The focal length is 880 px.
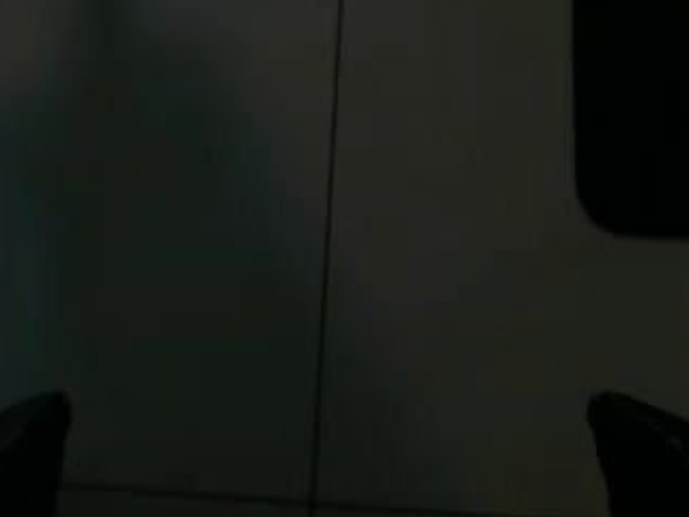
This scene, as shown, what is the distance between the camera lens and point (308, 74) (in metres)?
0.784

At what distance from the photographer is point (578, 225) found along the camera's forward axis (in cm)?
73.6

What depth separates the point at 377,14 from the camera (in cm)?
80.1

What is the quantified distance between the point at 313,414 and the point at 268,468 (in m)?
0.054

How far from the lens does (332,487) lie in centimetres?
66.5

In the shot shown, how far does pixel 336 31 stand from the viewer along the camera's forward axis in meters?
0.796

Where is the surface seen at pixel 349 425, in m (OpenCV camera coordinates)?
(0.003, 0.129, 0.680)

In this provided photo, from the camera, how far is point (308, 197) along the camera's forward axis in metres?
0.746

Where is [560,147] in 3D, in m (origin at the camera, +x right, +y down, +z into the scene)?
(0.179, -0.092, 0.758)

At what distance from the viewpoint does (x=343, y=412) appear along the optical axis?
68.4 centimetres

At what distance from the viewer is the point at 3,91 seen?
0.790 meters

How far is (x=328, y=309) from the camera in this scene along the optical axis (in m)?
0.712

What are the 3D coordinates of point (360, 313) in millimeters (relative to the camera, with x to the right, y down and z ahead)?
(12, 44, 711)
